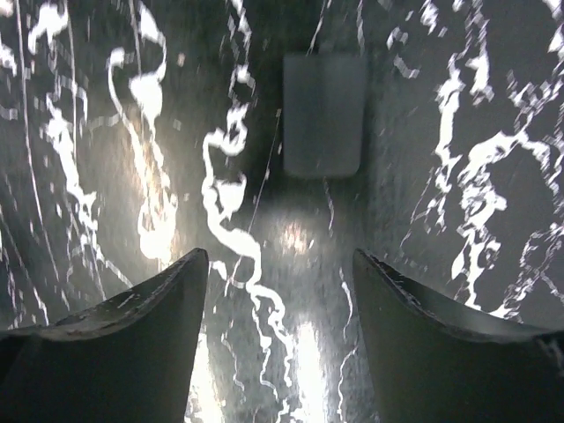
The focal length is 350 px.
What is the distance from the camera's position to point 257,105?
165 mm

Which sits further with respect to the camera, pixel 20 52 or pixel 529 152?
pixel 529 152

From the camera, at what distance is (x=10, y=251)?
0.609 ft

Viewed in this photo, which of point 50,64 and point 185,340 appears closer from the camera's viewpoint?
point 185,340

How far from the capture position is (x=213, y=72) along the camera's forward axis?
0.159m

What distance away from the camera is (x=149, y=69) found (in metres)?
0.157

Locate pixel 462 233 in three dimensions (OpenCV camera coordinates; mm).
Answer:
(101, 11, 196)

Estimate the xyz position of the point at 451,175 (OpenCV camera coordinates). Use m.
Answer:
(0.088, -0.021, 0.183)

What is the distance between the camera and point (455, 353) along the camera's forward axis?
62 millimetres

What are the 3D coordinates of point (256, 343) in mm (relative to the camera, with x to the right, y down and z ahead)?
(-18, 81, 217)

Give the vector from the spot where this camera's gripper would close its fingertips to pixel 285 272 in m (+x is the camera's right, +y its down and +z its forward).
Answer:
(0.002, 0.014, 0.050)

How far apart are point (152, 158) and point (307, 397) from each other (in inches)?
7.30

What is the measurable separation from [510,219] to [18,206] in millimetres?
267

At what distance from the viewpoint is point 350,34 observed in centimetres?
15.6

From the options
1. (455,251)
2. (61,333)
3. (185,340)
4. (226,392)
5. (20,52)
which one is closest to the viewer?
(61,333)

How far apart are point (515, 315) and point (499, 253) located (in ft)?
0.164

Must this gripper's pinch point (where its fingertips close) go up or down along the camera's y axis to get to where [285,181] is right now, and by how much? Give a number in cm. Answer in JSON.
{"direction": "up", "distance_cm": 3.7}

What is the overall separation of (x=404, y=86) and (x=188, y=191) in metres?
0.119

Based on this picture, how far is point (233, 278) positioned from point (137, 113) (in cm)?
10.0

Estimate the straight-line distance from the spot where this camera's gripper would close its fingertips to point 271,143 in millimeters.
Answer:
60

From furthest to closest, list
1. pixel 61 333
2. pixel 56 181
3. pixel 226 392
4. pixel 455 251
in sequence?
pixel 226 392
pixel 455 251
pixel 56 181
pixel 61 333

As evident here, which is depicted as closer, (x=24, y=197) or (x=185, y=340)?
(x=185, y=340)

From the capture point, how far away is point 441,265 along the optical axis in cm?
20.3

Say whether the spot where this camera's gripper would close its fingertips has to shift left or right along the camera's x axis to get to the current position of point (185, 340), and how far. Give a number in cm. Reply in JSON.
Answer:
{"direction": "left", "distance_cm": 3.1}

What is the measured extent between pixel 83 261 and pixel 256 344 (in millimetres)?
112

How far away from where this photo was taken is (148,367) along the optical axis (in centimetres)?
8.4

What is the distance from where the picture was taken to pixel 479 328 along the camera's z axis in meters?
0.068
